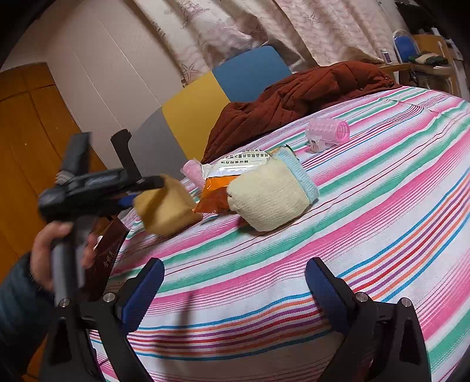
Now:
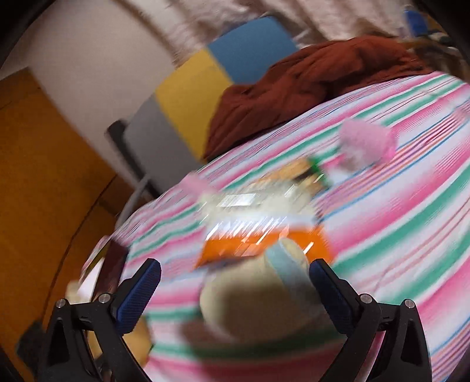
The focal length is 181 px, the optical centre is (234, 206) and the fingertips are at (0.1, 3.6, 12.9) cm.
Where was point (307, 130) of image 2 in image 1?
[288, 133]
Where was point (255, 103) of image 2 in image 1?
[248, 115]
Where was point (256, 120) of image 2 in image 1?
[249, 128]
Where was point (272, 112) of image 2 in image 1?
[261, 121]
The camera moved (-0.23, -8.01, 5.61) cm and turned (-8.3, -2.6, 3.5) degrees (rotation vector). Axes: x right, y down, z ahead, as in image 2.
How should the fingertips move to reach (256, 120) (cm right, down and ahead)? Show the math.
Match in image 1: (249, 128)
Lens distortion: small
Corrected for the turn = (249, 128) rotated by (8.3, 2.6, -3.5) degrees = (253, 93)
Shift in y = 93 - 120 = -27 px
Pixels from centre = 93 - 206 = -113 px
Depth = (focal length * move down - pixels from centre * move ahead) / shift = (181 * (-8.01) - (-113) * 5.61) / (-27) = (-1449.81 - (-633.93)) / (-27) = -815.88 / (-27) = 30.2 cm
Right of the camera: about 4.1 cm
Down from the camera: about -15.7 cm
Offset = (right, down, depth) - fingertips = (4.1, -15.7, 30.2) - (0.1, 3.6, 12.9) = (4.0, -19.3, 17.3) cm
Is that point where the fingertips would close? no
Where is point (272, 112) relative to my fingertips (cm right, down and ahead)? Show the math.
Match in image 1: (261, 121)
Lens distortion: large, but it has little effect on this depth
Corrected for the turn = (261, 121) rotated by (8.3, 2.6, -3.5) degrees = (266, 84)
Shift in y = 84 - 112 = -28 px
Pixels from centre = 84 - 206 = -122 px
Depth = (focal length * move down - pixels from centre * move ahead) / shift = (181 * (-8.01) - (-122) * 5.61) / (-28) = (-1449.81 - (-684.42)) / (-28) = -765.39 / (-28) = 27.3 cm
Right of the camera: about 6.5 cm
Down from the camera: about -15.9 cm
Offset = (right, down, depth) - fingertips = (6.5, -15.9, 27.3) - (0.1, 3.6, 12.9) = (6.4, -19.5, 14.4) cm
Is that point where the fingertips would close? no
